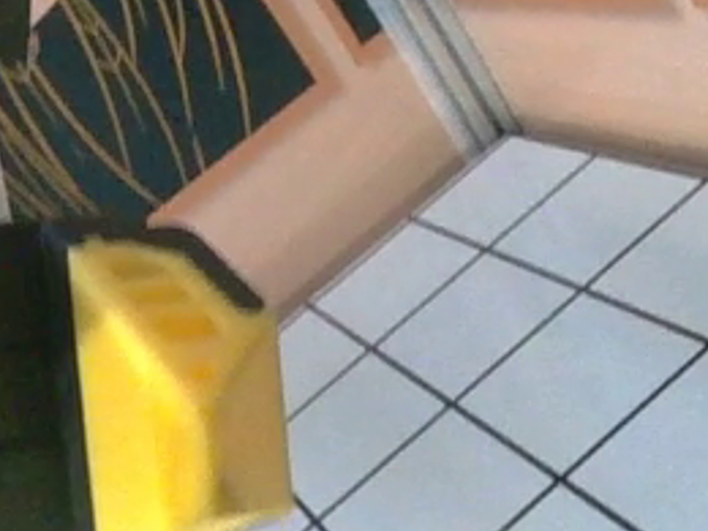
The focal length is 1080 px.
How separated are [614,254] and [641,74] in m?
0.118

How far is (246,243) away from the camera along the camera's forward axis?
82.7 cm

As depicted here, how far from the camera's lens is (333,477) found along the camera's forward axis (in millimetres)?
620

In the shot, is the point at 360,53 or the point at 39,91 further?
the point at 360,53

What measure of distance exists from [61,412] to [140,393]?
54mm

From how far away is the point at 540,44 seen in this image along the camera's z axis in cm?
75.7

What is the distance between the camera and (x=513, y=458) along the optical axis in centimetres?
55.7

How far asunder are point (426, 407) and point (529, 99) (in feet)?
0.976

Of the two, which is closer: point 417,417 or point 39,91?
point 417,417

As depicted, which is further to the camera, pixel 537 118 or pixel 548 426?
pixel 537 118

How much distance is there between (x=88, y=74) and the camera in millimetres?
745

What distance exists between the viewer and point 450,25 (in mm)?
824

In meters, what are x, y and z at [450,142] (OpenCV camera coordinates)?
(0.075, -0.098, 0.880)

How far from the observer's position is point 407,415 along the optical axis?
2.066 feet

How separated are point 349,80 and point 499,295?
0.789 ft

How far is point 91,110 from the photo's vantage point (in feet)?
2.466

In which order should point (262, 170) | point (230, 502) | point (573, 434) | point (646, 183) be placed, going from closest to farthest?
point (230, 502) < point (573, 434) < point (646, 183) < point (262, 170)

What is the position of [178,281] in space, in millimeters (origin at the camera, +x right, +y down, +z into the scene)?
(-29, 3, 178)

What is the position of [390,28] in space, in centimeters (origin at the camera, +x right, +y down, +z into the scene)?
(2.6, -18.0, 82.9)

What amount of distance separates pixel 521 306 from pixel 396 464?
0.126 m

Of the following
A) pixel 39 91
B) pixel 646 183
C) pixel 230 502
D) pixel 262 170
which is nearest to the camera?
pixel 230 502

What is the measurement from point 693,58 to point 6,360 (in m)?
0.519

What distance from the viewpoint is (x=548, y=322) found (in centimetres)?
62.9
